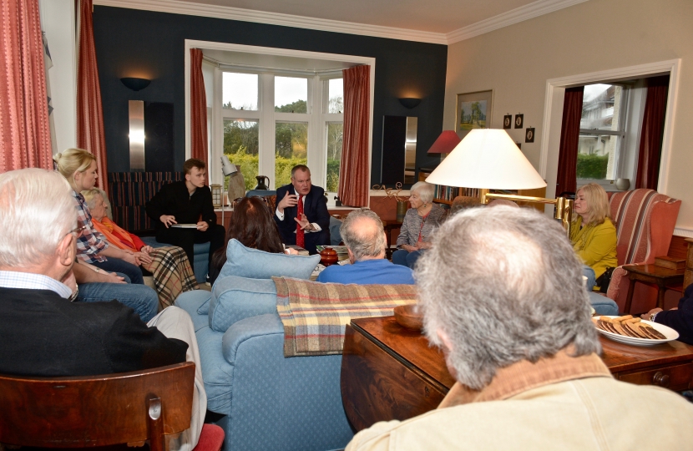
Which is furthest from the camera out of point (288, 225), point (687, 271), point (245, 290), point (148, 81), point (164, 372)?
point (148, 81)

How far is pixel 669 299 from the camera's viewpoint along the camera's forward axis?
4059 millimetres

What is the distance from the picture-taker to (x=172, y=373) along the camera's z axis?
115 cm

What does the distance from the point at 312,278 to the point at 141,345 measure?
2119 millimetres

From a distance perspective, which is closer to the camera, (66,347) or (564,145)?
(66,347)

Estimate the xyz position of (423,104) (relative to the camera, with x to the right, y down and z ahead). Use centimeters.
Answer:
(110, -172, 712)

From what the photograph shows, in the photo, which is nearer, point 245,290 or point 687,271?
point 245,290

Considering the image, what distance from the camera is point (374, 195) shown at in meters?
6.97

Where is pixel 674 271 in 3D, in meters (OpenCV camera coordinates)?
(2.44, 0.34, 3.73)

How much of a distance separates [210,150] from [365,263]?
5131 millimetres

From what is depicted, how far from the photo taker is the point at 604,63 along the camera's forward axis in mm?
4734

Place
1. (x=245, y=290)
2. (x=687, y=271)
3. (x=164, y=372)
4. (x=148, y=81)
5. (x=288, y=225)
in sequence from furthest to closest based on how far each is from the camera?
(x=148, y=81), (x=288, y=225), (x=687, y=271), (x=245, y=290), (x=164, y=372)

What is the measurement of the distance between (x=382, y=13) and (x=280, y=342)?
16.6ft

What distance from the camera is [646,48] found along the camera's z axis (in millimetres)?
4312

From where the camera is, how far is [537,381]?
2.55ft

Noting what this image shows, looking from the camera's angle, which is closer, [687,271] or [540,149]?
[687,271]

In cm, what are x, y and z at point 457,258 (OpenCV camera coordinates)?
(18, 5, 83)

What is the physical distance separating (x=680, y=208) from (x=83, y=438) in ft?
14.8

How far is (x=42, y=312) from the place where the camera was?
4.00ft

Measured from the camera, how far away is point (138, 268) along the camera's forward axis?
3635mm

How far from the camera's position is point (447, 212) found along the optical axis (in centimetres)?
486

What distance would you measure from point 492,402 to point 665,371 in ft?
3.68

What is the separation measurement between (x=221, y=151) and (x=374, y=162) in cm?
213
